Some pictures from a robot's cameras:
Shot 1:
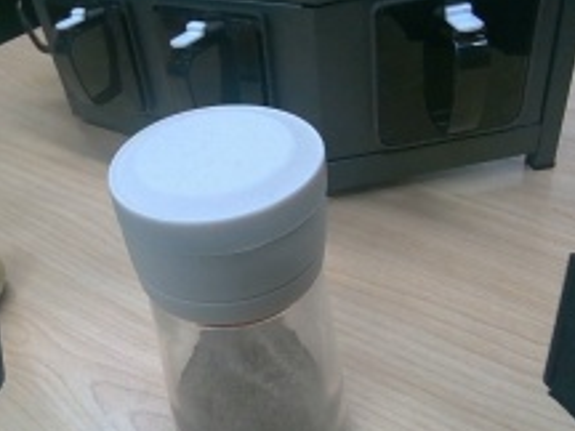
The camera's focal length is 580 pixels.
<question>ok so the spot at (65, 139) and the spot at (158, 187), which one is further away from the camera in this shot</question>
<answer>spot at (65, 139)</answer>
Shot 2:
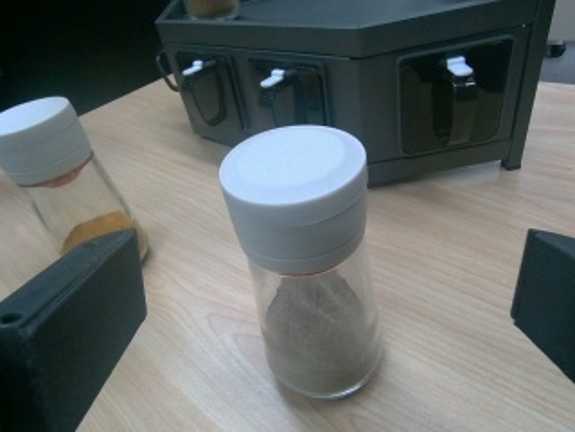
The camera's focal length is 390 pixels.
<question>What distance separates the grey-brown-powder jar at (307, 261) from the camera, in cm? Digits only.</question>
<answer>15.5</answer>
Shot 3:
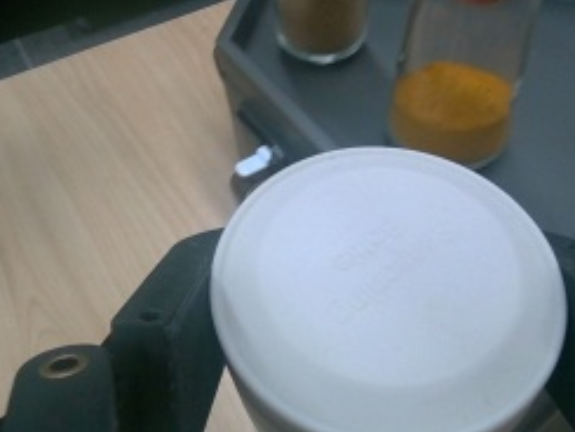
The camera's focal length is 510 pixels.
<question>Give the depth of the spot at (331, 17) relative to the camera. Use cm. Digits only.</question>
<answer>33.3</answer>
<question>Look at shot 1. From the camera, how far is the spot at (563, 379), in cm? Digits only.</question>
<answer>10.1</answer>
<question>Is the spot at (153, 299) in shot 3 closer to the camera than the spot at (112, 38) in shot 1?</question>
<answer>Yes</answer>
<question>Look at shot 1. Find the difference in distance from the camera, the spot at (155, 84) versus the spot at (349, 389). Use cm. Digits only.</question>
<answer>14.7</answer>
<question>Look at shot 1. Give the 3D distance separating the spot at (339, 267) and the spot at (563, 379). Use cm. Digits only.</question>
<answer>23.0</answer>
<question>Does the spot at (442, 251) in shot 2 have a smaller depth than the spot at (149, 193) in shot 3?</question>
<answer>Yes</answer>
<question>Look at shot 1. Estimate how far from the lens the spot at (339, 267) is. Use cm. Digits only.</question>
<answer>33.1</answer>
